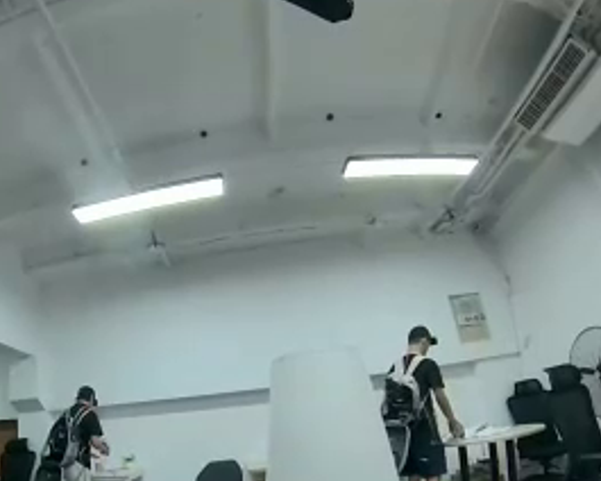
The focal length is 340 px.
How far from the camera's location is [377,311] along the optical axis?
165.14 inches

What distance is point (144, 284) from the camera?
12.604ft

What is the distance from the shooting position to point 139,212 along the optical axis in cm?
348.0

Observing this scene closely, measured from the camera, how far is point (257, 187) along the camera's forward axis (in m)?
3.729

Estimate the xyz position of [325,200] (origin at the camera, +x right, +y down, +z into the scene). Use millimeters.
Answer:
(280, -444, 4176)

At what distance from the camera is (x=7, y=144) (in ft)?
7.549

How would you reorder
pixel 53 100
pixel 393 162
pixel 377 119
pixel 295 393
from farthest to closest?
pixel 377 119, pixel 393 162, pixel 53 100, pixel 295 393

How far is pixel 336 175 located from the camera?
388.2 cm

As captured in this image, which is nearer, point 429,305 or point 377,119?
point 377,119

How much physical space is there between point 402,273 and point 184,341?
277.8 centimetres

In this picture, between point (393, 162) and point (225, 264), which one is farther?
point (225, 264)

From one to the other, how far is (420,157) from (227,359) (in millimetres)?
2690

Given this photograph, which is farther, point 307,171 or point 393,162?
point 307,171

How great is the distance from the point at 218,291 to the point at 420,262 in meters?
2.562

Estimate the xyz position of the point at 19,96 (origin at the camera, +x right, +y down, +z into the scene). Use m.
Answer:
(-1.922, -1.280, 2.083)

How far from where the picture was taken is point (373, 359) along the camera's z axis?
391.5cm

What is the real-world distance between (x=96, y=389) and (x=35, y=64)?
3.278 meters

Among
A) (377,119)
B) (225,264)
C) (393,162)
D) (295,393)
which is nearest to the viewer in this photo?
(295,393)

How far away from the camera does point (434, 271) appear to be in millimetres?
4612

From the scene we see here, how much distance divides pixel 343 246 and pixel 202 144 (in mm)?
2165

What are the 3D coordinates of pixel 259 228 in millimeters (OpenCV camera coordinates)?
(-440, -145, 3951)

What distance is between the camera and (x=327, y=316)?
4053 millimetres

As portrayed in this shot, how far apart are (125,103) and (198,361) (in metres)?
2.672
